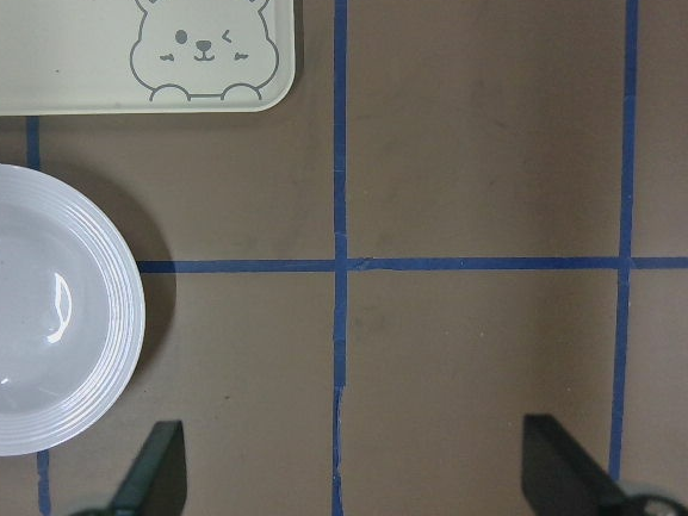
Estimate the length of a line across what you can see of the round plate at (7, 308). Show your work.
Real span ≈ 22.2 cm
Edges: (35, 171), (35, 452)
Span in the image = 452 - 171 = 281 px
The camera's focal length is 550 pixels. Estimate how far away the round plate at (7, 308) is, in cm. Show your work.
Depth = focal length * real span / span in the image = 550 * 22.2 / 281 = 43.5 cm
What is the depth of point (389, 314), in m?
0.467
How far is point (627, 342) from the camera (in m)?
0.477
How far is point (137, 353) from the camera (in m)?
0.435
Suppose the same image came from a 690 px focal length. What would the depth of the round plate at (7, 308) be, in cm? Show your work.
Depth = focal length * real span / span in the image = 690 * 22.2 / 281 = 54.5 cm
